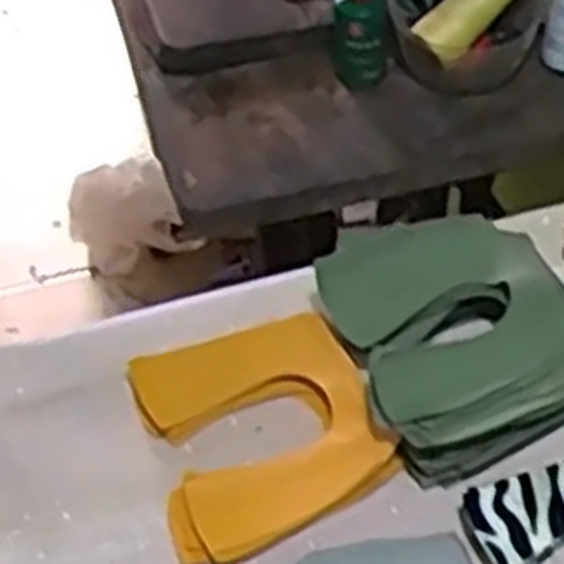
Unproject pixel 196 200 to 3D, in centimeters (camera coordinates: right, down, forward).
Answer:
(-6.2, -6.1, 90.5)

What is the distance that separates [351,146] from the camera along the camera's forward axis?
2.984 feet

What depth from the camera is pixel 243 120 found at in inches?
37.41

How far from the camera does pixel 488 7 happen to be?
94.5cm

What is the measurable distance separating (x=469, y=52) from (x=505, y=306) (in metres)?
0.28

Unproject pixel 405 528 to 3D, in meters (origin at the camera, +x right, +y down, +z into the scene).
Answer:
(0.073, 0.146, 0.695)

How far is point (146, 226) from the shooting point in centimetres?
174.9

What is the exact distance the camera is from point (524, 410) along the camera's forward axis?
684mm

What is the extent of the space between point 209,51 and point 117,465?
40.3cm

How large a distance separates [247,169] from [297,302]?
0.510ft

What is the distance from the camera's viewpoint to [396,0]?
3.109 feet

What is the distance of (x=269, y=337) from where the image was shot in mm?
775

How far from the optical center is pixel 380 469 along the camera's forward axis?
27.74 inches

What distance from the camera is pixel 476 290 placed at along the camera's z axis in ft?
2.45

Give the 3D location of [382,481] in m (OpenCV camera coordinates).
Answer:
(0.060, 0.119, 0.703)

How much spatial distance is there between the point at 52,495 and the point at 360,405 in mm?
191

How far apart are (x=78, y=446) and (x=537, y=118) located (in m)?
0.44
